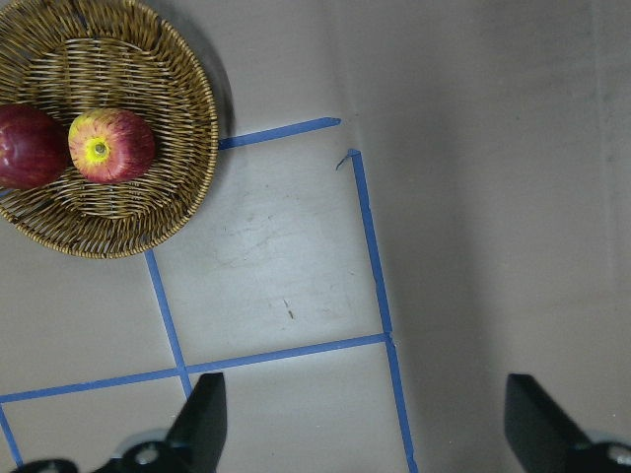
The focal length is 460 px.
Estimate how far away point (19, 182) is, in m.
0.412
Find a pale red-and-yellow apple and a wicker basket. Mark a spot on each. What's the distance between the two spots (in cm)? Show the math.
Pale red-and-yellow apple: at (110, 140), depth ≈ 39.5 cm
Wicker basket: at (75, 56), depth ≈ 43.9 cm
Gap across the image ≈ 10.5 cm
Depth gap = 43.9 - 39.5 = 4.4 cm
Straight-line distance = √(gap across the image² + depth gap²) = √(10.5² + 4.4²) = 11.4 cm
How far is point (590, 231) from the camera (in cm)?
46.6
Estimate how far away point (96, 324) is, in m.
0.511
